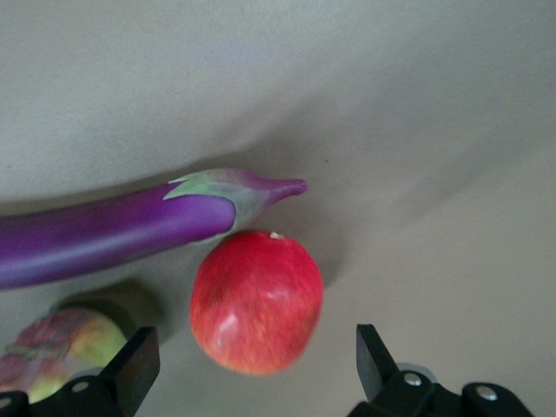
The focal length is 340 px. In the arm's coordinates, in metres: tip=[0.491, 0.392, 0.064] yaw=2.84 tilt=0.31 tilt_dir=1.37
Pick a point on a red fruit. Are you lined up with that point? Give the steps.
Red fruit: pixel (257, 290)
Going straight down, the gripper lands at: (258, 330)
Error right in the picture ≈ 0.000 m
Error up in the picture ≈ 0.017 m
Picture right, in the arm's axes = (cos(yaw), sin(yaw)) = (cos(2.84), sin(2.84)) = (-0.955, 0.297)
Picture up, in the arm's axes = (-sin(yaw), cos(yaw)) = (-0.297, -0.955)
Move = error right · picture right + error up · picture up = 0.000 · (-0.955, 0.297) + 0.017 · (-0.297, -0.955) = (-0.005, -0.016) m
Target = tip + move = (0.491, 0.392) + (-0.005, -0.016) = (0.486, 0.376) m
Distance to move = √((-0.005)² + (-0.016)²) = 0.017 m
Lined up (within 0.02 m)? 0.017 < 0.02, so yes
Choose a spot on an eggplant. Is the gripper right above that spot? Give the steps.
Eggplant: pixel (61, 243)
Going straight down, the gripper lands at: (258, 330)
Error right in the picture ≈ -0.095 m
Error up in the picture ≈ 0.041 m
Picture right, in the arm's axes = (cos(yaw), sin(yaw)) = (cos(2.84), sin(2.84)) = (-0.955, 0.297)
Picture up, in the arm's axes = (-sin(yaw), cos(yaw)) = (-0.297, -0.955)
Move = error right · picture right + error up · picture up = -0.095 · (-0.955, 0.297) + 0.041 · (-0.297, -0.955) = (0.079, -0.067) m
Target = tip + move = (0.491, 0.392) + (0.079, -0.067) = (0.570, 0.325) m
Distance to move = √(0.079² + (-0.067)²) = 0.104 m
Lined up (within 0.02 m)? 0.104 ≥ 0.02, so no
